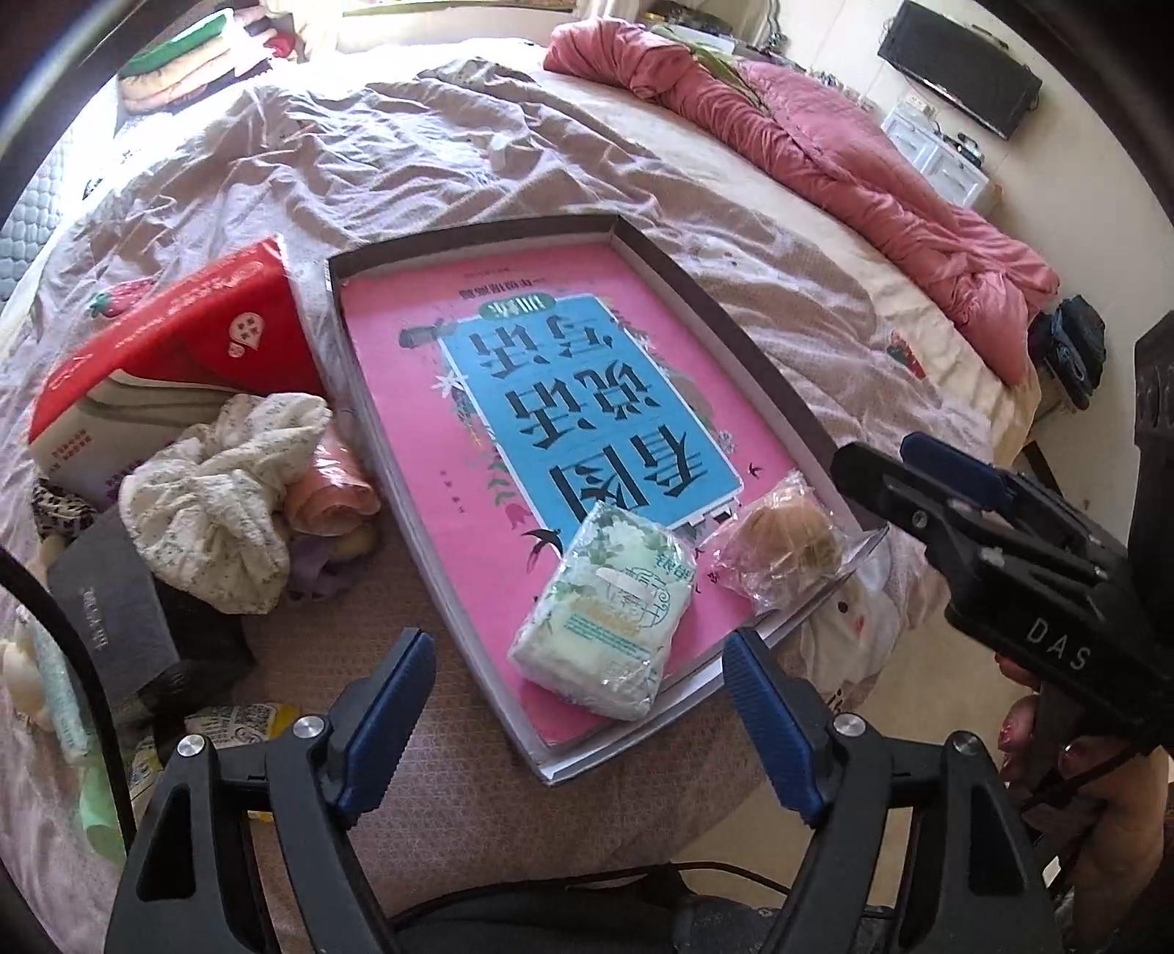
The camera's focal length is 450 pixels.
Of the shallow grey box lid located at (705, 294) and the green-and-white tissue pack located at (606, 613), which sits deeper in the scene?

the shallow grey box lid

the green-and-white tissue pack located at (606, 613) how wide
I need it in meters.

roughly 0.051 m

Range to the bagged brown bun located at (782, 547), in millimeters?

roughly 187 mm

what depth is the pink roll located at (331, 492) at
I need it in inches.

roughly 6.0 in

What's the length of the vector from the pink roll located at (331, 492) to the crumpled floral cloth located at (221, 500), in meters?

roughly 0.046 m

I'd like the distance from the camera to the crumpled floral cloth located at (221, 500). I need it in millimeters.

roughly 112 mm

